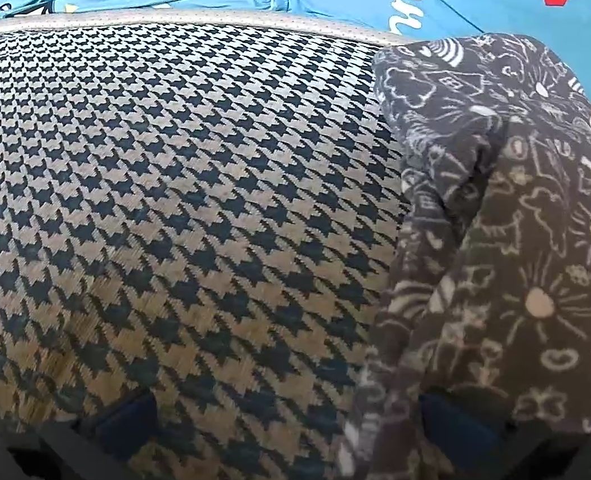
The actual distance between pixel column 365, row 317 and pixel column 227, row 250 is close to 74 millimeters.
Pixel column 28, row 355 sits 150 millimeters from the camera.
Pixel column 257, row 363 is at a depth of 162 millimeters.
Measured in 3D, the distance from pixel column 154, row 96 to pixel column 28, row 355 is 232 millimeters.
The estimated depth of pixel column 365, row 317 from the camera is 184 millimeters.
